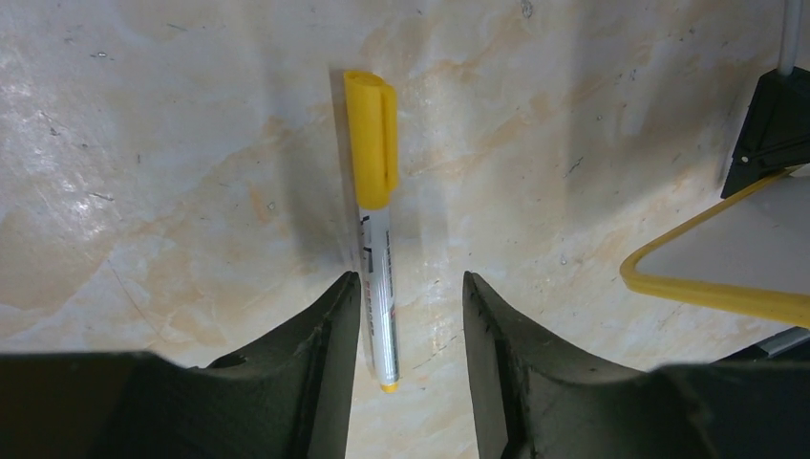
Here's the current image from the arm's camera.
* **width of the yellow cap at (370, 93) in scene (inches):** 0.5
